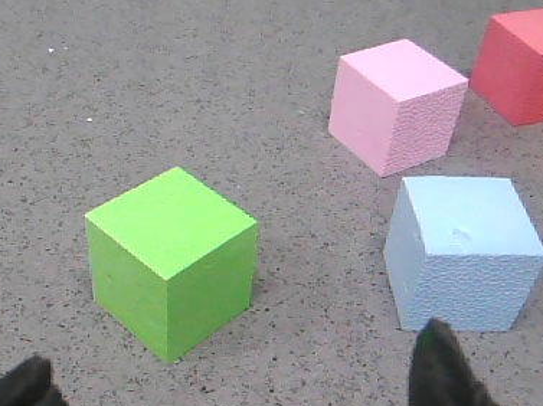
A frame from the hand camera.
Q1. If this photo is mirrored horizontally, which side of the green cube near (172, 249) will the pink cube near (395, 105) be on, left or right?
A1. left

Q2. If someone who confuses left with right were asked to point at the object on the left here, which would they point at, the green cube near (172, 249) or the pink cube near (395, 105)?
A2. the pink cube

